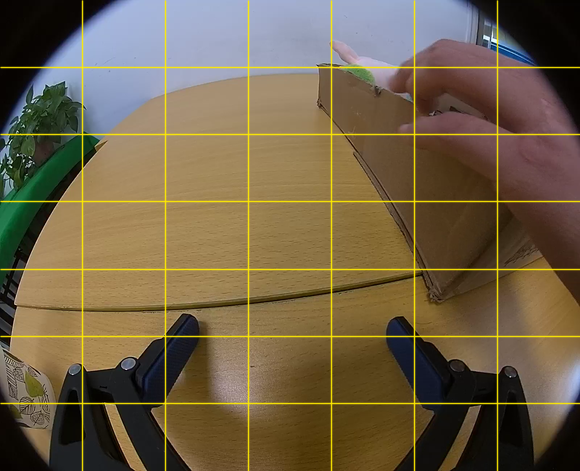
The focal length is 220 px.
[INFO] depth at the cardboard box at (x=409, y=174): 12.3 cm
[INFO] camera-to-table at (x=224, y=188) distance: 17.8 cm
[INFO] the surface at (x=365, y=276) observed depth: 12.9 cm
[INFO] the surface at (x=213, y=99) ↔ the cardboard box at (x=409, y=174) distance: 44.7 cm
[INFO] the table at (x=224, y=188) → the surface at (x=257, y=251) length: 7.4 cm
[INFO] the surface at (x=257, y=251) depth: 14.0 cm
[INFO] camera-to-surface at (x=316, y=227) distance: 15.2 cm
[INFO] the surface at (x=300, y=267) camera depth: 13.4 cm
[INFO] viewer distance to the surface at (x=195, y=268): 13.3 cm
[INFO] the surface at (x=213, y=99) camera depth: 37.7 cm
